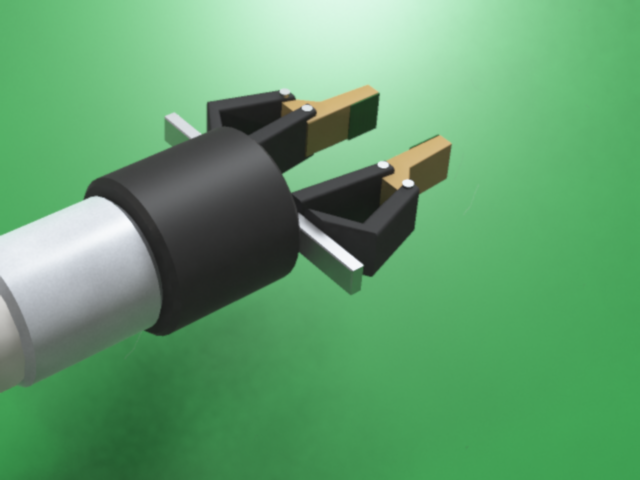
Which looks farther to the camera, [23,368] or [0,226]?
[0,226]

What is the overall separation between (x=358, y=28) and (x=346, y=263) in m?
0.24

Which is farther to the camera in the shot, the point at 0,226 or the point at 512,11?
the point at 512,11

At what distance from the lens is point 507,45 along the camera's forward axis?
0.80 m

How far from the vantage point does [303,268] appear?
0.72 m

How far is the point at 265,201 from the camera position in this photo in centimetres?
57.8

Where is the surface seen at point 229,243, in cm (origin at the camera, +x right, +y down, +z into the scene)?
(-3.4, 0.1, 56.9)

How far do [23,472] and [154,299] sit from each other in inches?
5.31

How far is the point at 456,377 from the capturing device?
70.8 centimetres

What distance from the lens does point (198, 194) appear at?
0.57m

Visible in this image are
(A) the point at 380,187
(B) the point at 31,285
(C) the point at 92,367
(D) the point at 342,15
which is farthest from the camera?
(D) the point at 342,15

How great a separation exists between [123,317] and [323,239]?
0.09 metres

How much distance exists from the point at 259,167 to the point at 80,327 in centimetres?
9.4

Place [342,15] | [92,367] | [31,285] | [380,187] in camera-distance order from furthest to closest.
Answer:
1. [342,15]
2. [92,367]
3. [380,187]
4. [31,285]

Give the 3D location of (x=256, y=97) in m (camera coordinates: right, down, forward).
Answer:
(-0.027, -0.061, 0.650)

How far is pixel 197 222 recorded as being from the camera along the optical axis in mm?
562

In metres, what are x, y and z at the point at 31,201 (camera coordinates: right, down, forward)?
(-0.134, -0.018, 0.704)

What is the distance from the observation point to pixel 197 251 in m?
0.56

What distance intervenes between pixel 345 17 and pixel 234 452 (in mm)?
242

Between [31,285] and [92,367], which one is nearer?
[31,285]

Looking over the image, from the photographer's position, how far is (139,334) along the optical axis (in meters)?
0.69

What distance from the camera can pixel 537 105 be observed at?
2.566ft
